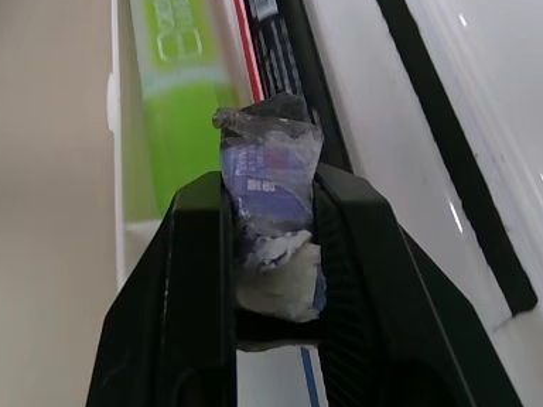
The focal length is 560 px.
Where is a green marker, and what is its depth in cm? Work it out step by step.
Position in the image: (185, 79)
Edges: (138, 70), (221, 59)
Size in pixels = sqrt((221 - 138)^2 + (70 - 59)^2) = 84 px
True size: about 2.4 cm
Depth = focal length * true size / size in pixels = 560 * 2.4 / 84 = 16.0 cm
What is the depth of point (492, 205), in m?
0.14
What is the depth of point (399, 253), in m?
0.07
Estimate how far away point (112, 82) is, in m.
0.18
